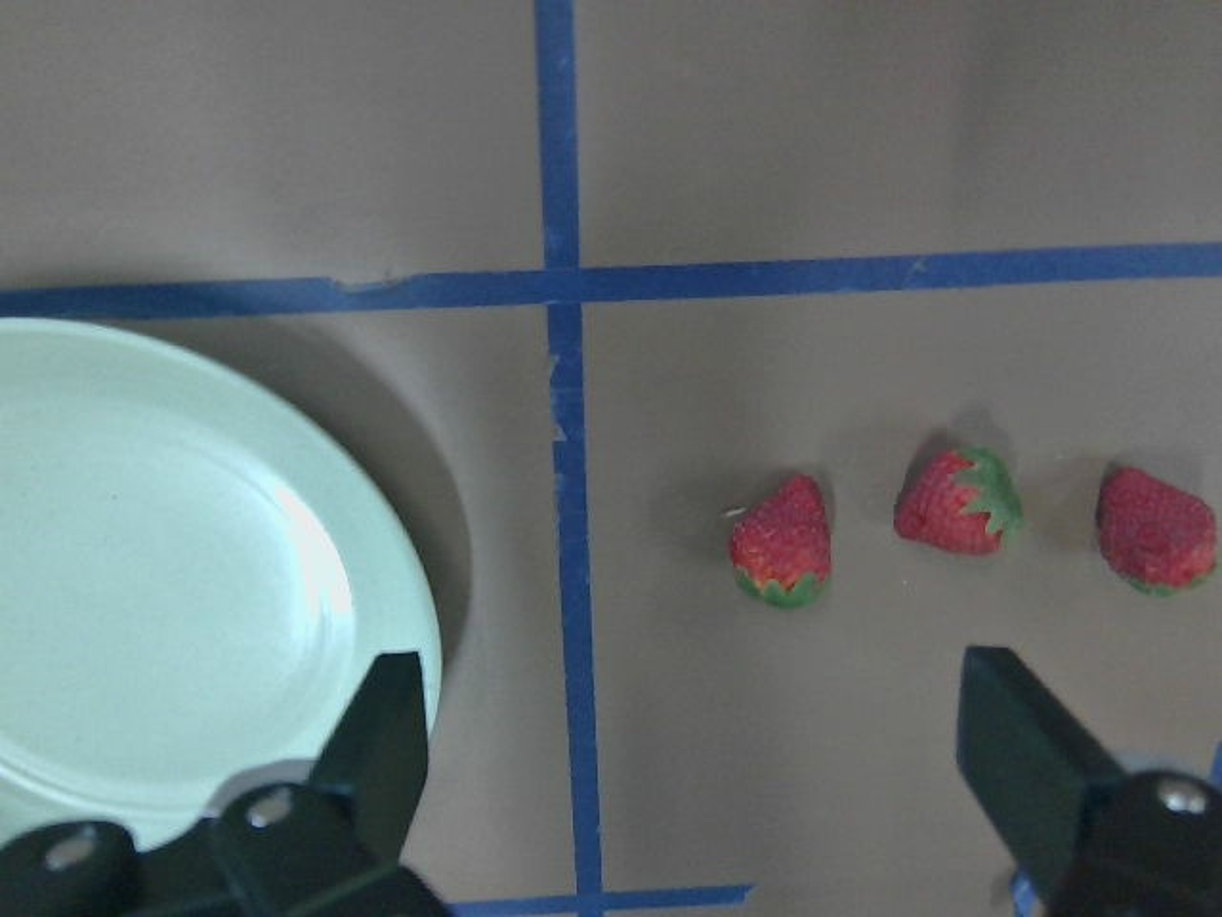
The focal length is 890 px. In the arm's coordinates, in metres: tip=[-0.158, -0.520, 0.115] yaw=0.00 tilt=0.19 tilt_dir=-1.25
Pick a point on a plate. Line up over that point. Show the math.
Plate: at (210, 572)
Where the gripper would land: (647, 439)
Gap right in the image ≈ -0.133 m
Gap up in the image ≈ -0.035 m
Image right, in the arm's axes = (cos(yaw), sin(yaw)) = (cos(0.00), sin(0.00)) = (1.000, 0.000)
Image up, in the arm's axes = (-sin(yaw), cos(yaw)) = (0.000, 1.000)
Move = gap right × image right + gap up × image up = -0.133 × (1.000, 0.000) + (-0.035) × (0.000, 1.000) = (-0.133, -0.035) m
New position = tip + move = (-0.158, -0.520) + (-0.133, -0.035) = (-0.291, -0.555) m
Distance to move = √((-0.133)² + (-0.035)²) = 0.138 m
Already lined up (within 0.02 m)? 0.138 ≥ 0.02, so no
